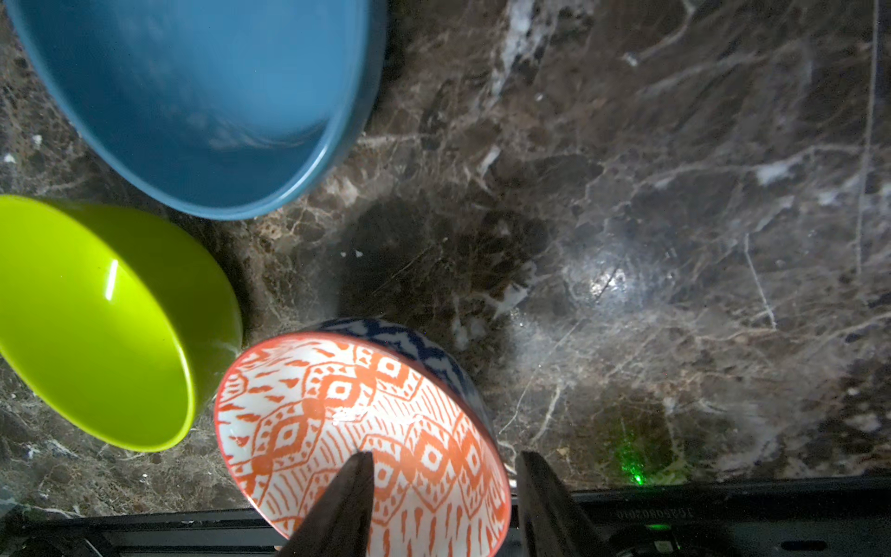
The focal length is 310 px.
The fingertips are 6.3 cm off the work surface.
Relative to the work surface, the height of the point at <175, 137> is 2.5 cm.
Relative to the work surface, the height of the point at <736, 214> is 0.0 cm.
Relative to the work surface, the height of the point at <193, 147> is 2.4 cm.
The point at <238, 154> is 1.7 cm above the work surface.
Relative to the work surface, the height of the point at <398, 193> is 0.0 cm.
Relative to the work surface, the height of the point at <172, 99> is 1.7 cm.
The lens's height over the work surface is 13.0 cm.
